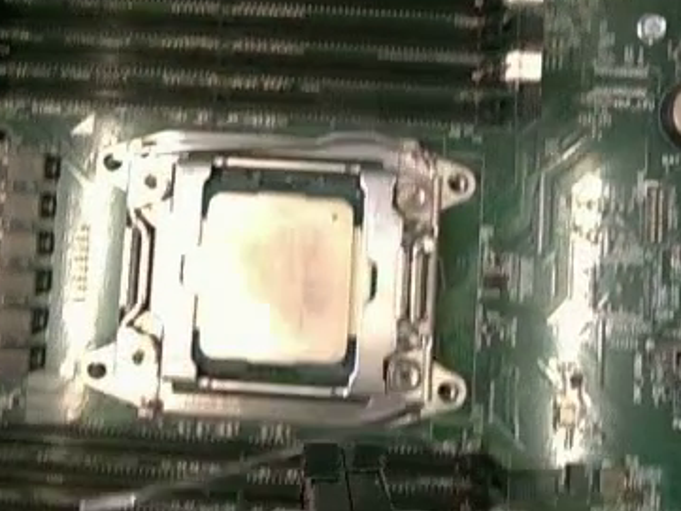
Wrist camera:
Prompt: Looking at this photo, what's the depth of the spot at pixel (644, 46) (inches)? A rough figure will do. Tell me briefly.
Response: In this image, the depth of the spot at pixel (644, 46) is roughly 8 inches.

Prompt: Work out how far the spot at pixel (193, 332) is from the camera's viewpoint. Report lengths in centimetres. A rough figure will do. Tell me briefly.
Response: The distance from the camera to the spot at pixel (193, 332) is 20 centimetres.

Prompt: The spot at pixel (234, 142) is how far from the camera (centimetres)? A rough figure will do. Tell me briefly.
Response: The estimated depth of the spot at pixel (234, 142) from the camera is 20 centimetres.

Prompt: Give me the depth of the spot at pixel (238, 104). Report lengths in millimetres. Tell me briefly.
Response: The estimated depth of the spot at pixel (238, 104) from the camera is 200 millimetres.

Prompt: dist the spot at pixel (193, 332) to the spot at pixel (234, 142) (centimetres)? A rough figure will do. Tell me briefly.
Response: Between the spot at pixel (193, 332) and the spot at pixel (234, 142), the distance is 5 centimetres.

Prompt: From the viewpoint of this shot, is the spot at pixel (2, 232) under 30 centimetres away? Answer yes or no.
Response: Yes

